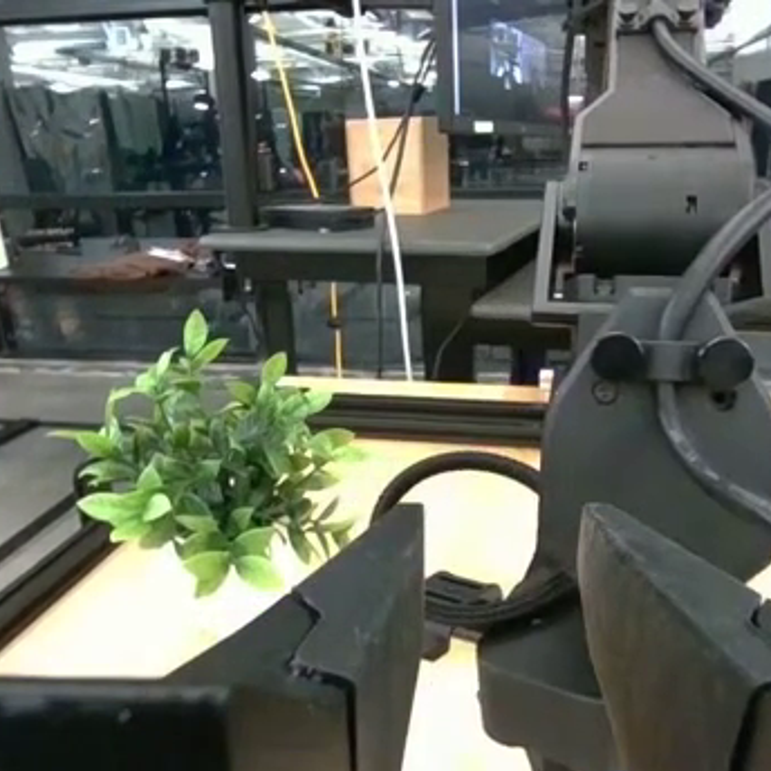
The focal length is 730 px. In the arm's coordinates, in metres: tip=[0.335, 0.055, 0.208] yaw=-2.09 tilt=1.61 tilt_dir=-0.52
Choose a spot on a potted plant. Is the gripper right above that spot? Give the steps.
Potted plant: pixel (214, 467)
Where the gripper would land: below the picture
Offset right in the picture ≈ -0.136 m
Offset up in the picture ≈ 0.266 m
Picture right, in the arm's axes = (cos(yaw), sin(yaw)) = (cos(-2.09), sin(-2.09)) = (-0.496, -0.868)
Picture up, in the arm's axes = (-sin(yaw), cos(yaw)) = (0.868, -0.496)
Move = offset right * picture right + offset up * picture up = -0.136 * (-0.496, -0.868) + 0.266 * (0.868, -0.496) = (0.298, -0.014) m
Goal = tip + move = (0.335, 0.055) + (0.298, -0.014) = (0.633, 0.041) m
Distance to move = sqrt(0.298^2 + (-0.014)^2) = 0.298 m
Lined up (within 0.02 m)? 0.298 >= 0.02, so no
